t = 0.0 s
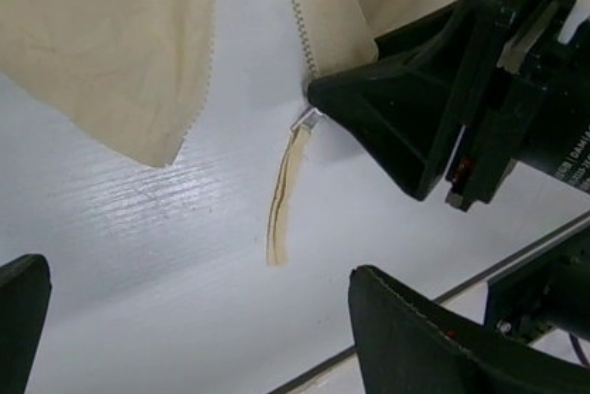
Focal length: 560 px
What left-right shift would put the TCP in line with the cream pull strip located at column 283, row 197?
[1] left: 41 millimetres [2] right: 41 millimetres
[2]

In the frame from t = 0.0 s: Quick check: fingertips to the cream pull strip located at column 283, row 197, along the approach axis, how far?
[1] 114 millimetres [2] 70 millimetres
[1]

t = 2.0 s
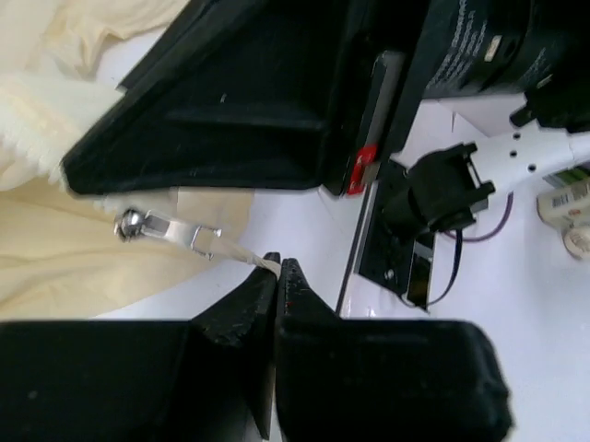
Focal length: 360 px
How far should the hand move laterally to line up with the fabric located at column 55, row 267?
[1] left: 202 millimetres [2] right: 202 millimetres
[1]

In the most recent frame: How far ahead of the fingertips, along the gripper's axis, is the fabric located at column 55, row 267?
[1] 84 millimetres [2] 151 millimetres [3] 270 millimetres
[1]

